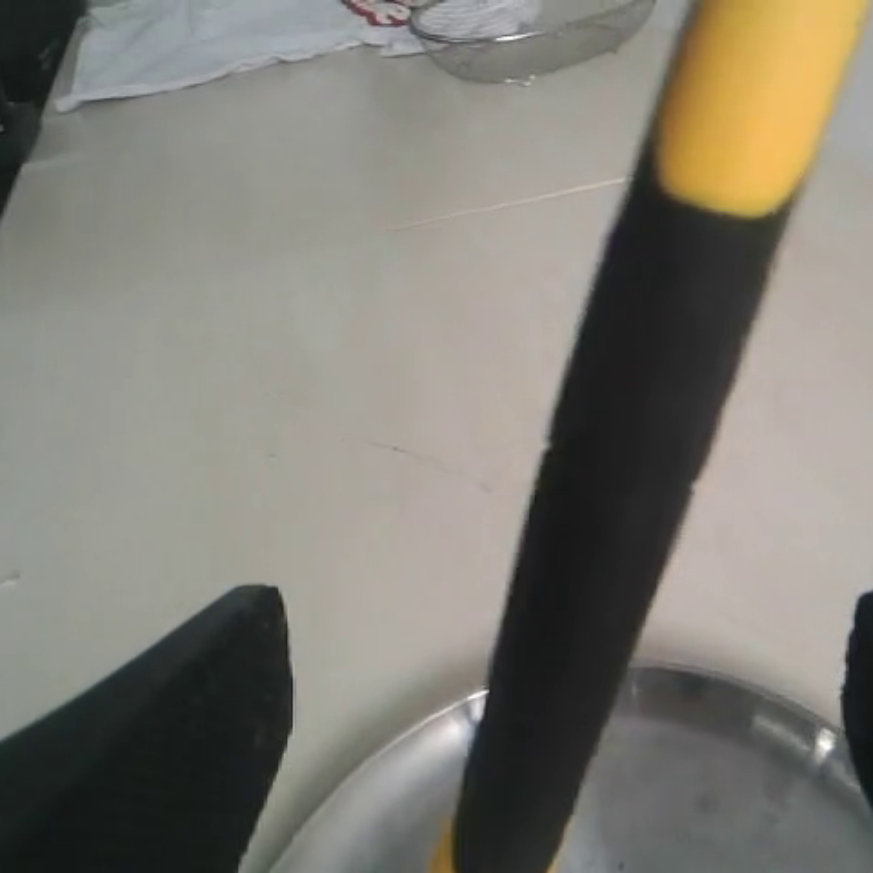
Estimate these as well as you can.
With col = int(2 * x / width), which index would the black grip seen at (x=617, y=526) get, column 0 or column 1?
Answer: Column 1
If the left half of the photo were blacked out, could you still see the part of the silver plate seen at (x=750, y=782)?
Answer: Yes
